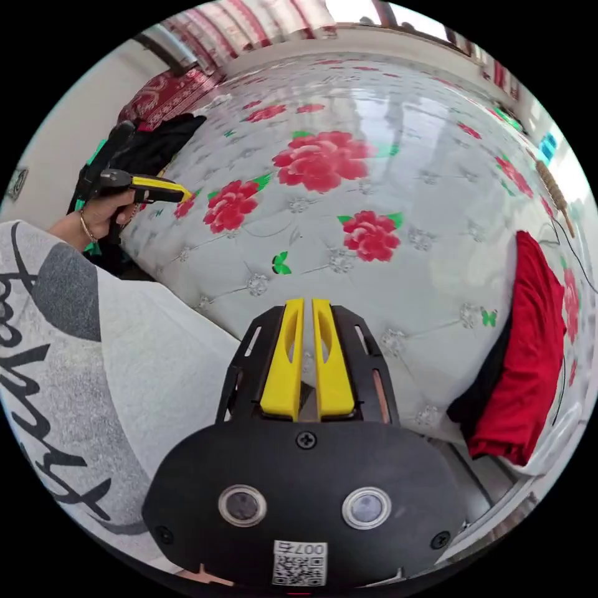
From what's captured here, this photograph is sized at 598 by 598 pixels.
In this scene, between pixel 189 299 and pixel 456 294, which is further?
pixel 189 299

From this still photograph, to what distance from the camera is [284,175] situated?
0.979ft

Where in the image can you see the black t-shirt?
(159, 139)

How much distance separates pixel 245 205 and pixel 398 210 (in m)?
0.28

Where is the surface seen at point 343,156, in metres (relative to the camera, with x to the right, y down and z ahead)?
(0.086, -0.306, 0.272)

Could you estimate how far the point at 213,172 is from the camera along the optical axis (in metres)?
0.36

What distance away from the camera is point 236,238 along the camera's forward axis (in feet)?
0.99

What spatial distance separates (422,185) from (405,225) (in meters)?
0.11

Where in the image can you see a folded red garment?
[529, 360]

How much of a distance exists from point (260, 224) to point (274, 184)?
0.330 feet

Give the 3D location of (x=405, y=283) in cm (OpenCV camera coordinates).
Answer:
(14.7, -3.3, 21.9)

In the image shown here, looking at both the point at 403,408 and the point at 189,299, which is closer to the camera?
the point at 403,408

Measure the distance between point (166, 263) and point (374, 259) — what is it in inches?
17.73

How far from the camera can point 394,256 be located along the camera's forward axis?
0.23 m

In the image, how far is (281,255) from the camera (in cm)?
27.2

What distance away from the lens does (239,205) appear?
12.38 inches

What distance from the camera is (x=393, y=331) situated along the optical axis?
8.46 inches

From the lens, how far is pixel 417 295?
8.39 inches

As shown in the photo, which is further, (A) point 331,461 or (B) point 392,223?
(B) point 392,223
